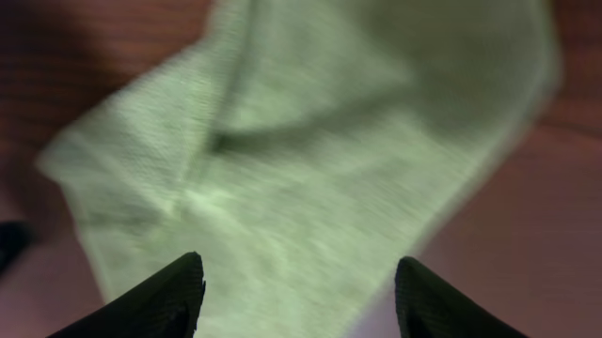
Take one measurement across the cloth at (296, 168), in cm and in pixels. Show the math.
Physical size ≈ 30.5 cm
Edge pixels: (42, 168), (493, 168)
Size in the image = 493 - 42 = 451 px
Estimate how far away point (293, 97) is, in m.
0.176
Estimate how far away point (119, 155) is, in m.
0.211
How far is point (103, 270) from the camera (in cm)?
24.2
